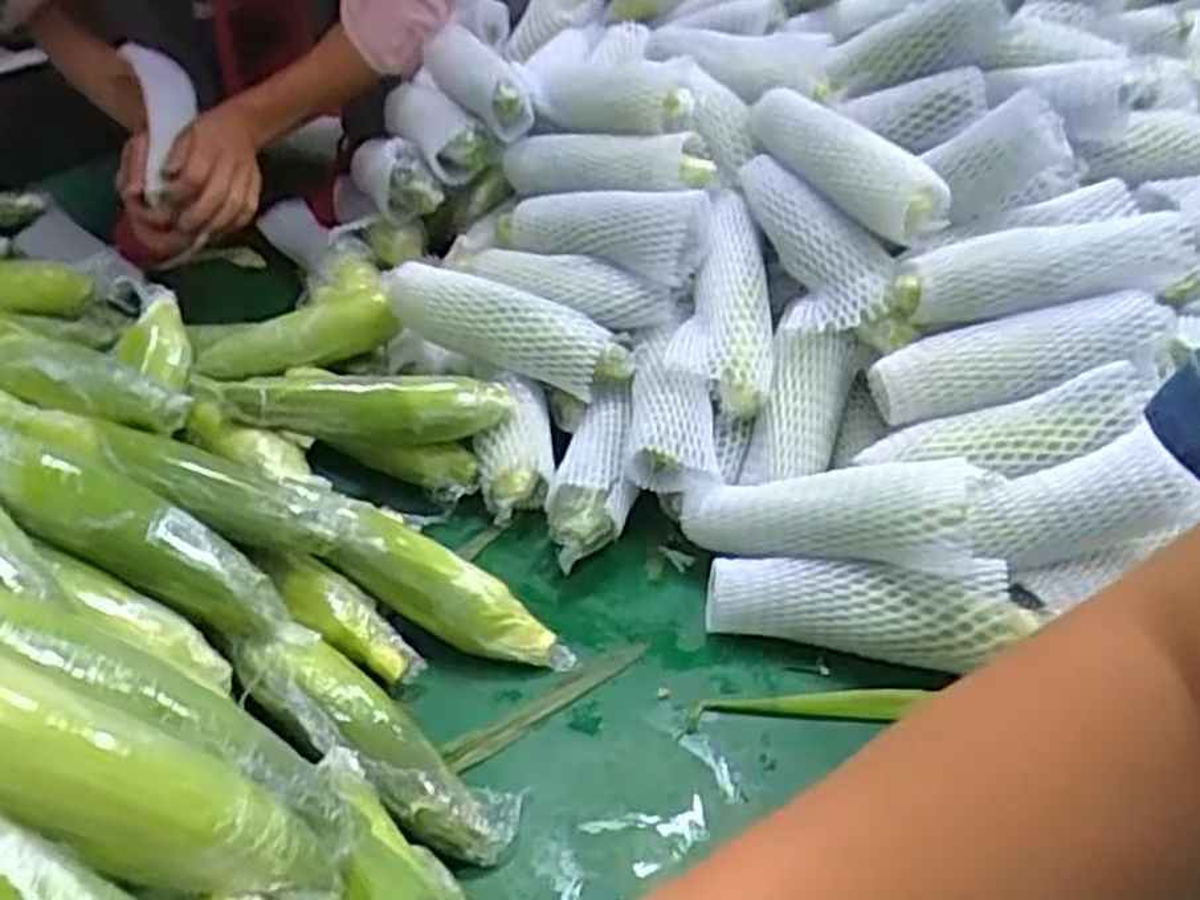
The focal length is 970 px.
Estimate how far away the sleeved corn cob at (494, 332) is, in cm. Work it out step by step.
Endpoints: (384, 282), (631, 375)
Actual span ≈ 24.1 cm
Apparent span = √((631 - 384)² + (375 - 282)²) = 264 px
Depth = focal length × actual span / apparent span = 970 × 24.1 / 264 = 88.5 cm
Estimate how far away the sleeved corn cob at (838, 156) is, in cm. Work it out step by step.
Endpoints: (753, 103), (948, 224)
Actual span ≈ 20.2 cm
Apparent span = √((948 - 753)² + (224 - 103)²) = 229 px
Depth = focal length × actual span / apparent span = 970 × 20.2 / 229 = 85.6 cm
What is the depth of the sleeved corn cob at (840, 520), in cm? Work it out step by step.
Endpoints: (680, 514), (969, 514)
Actual span ≈ 21.9 cm
Apparent span = 969 - 680 = 289 px
Depth = focal length × actual span / apparent span = 970 × 21.9 / 289 = 73.5 cm
